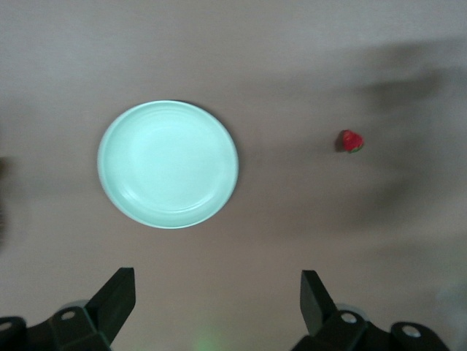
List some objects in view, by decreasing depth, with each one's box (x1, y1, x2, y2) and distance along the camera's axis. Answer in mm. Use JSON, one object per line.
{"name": "red strawberry", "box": [342, 129, 364, 153], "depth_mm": 445}
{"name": "mint green plate", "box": [98, 101, 239, 229], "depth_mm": 437}

